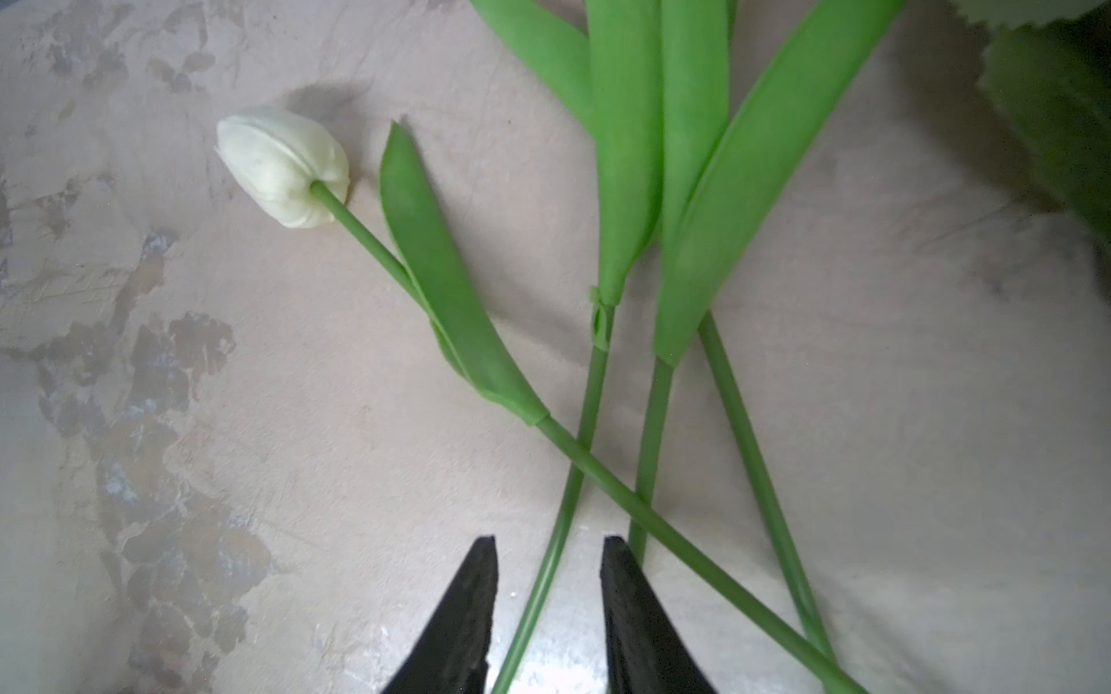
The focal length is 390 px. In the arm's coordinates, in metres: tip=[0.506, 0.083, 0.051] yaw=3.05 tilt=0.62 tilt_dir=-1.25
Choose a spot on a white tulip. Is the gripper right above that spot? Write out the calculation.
White tulip: at (279, 152)
Spot straight below the gripper: (570, 524)
Offset right in the image ~ -0.093 m
Offset up in the image ~ 0.113 m
Image right, in the arm's axes = (cos(yaw), sin(yaw)) = (cos(3.05), sin(3.05)) = (-0.996, 0.091)
Image up, in the arm's axes = (-sin(yaw), cos(yaw)) = (-0.091, -0.996)
Move = offset right * image right + offset up * image up = -0.093 * (-0.996, 0.091) + 0.113 * (-0.091, -0.996) = (0.082, -0.121) m
Target = tip + move = (0.506, 0.083) + (0.082, -0.121) = (0.588, -0.038) m
Length of the move = sqrt(0.082**2 + (-0.121)**2) = 0.146 m
Lined up (within 0.02 m)? 0.146 >= 0.02, so no
